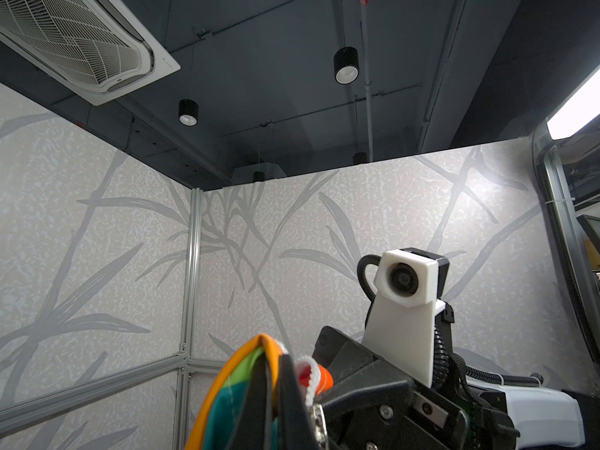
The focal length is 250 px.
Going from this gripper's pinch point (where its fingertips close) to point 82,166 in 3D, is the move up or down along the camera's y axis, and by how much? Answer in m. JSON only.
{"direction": "up", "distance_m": 0.182}

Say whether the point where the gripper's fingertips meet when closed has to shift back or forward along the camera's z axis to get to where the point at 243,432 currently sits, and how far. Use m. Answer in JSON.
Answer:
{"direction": "back", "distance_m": 0.033}

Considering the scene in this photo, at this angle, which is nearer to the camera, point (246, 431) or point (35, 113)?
point (246, 431)

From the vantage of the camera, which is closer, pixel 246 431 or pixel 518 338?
pixel 246 431

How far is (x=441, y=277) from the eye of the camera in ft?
0.626

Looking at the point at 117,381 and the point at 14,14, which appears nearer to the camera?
the point at 117,381

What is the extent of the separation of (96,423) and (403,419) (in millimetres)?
734

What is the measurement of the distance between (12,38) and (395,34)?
310.1 centimetres

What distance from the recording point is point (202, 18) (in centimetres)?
231.2

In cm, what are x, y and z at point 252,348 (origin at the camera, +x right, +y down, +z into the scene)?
(-1.8, 4.1, 9.0)

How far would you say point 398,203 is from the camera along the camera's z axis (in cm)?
76.1

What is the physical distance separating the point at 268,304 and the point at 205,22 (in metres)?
2.698

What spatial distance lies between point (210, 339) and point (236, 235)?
0.340 metres

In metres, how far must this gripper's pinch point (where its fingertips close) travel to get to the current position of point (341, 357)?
0.098

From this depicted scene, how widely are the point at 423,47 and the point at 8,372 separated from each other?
360.2 cm

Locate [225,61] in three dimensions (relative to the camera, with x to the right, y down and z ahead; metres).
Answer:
(-0.842, -1.704, 2.740)

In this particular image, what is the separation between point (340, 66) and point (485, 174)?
4.699ft

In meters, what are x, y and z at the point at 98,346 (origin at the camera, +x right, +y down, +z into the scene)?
(-0.488, 0.273, 0.563)

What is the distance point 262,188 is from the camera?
2.934 feet

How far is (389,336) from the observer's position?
0.195 meters

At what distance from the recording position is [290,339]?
762 mm

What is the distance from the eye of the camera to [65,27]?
142.0 centimetres

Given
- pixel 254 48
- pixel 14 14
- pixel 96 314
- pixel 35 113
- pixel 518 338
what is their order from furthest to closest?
pixel 254 48, pixel 14 14, pixel 518 338, pixel 96 314, pixel 35 113

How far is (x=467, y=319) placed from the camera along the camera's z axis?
2.169ft

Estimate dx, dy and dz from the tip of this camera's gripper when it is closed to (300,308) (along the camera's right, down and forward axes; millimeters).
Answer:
(7, 187, 680)

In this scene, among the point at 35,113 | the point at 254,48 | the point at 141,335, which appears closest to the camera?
the point at 35,113

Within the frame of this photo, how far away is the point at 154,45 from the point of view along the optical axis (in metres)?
1.613
